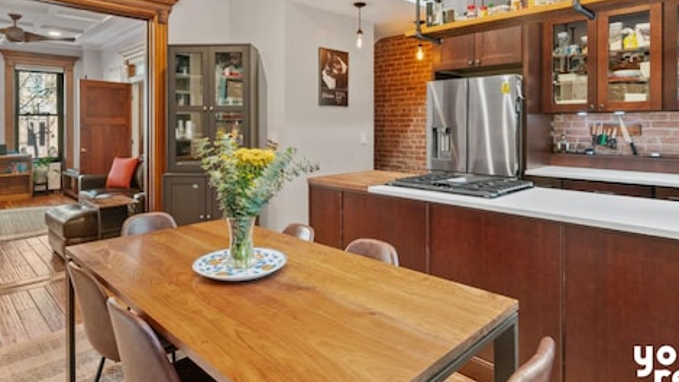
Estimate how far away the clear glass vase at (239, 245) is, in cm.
154.9
